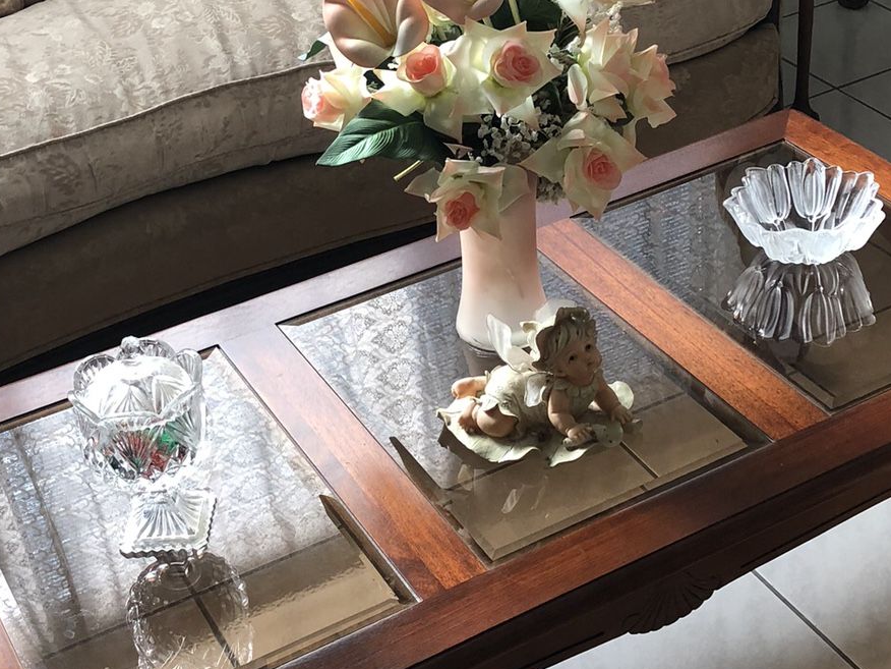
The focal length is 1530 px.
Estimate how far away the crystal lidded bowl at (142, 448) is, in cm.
143.5
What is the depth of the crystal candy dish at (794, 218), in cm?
176.1
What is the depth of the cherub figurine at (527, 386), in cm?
145.2
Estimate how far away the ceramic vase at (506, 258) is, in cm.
159.0
